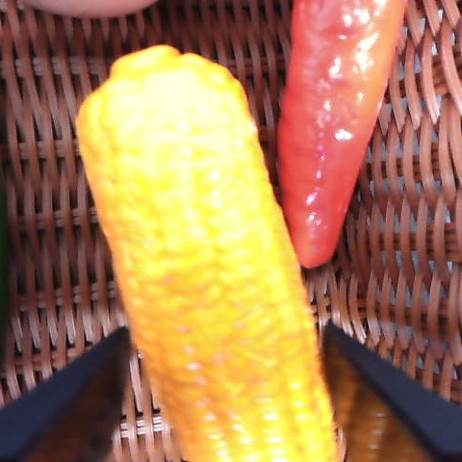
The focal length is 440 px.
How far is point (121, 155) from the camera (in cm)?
9.6
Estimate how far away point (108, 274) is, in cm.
14.3
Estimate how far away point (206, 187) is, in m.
0.096
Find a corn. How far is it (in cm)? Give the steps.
Pixel: (213, 291)
Edge pixels: (120, 288), (289, 240)
Apparent span = √((289 - 120)² + (288 - 240)²) = 176 px
Real span ≈ 4.3 cm
Distance = focal length × real span / apparent span = 440 × 4.3 / 176 = 10.8 cm
